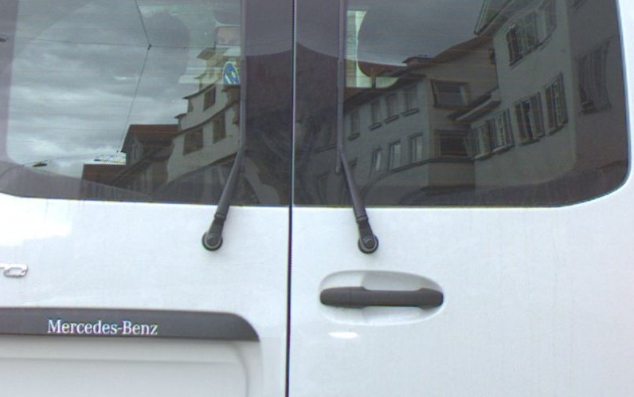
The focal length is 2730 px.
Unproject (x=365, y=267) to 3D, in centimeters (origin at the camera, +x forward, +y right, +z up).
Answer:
(545, 10, -14)

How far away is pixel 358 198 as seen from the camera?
17.9 feet

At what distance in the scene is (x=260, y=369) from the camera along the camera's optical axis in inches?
216

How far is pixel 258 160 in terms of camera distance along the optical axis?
5465mm

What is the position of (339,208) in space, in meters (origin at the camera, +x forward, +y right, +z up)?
(5.44, 0.05, -0.02)

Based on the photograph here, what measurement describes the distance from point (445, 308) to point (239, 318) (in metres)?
0.41

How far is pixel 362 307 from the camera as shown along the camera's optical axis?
5.43m

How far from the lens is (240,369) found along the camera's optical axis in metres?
5.49

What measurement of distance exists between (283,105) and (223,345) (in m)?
0.49

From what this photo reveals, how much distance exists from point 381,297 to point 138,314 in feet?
1.60

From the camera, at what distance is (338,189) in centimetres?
546

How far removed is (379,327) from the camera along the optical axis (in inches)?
212

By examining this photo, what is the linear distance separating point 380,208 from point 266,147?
0.26 metres

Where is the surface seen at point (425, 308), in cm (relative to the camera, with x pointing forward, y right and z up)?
(547, 22, -22)

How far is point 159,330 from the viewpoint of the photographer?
17.9ft

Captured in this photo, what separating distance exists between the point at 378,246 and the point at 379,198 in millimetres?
108

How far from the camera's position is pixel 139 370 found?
5485 mm
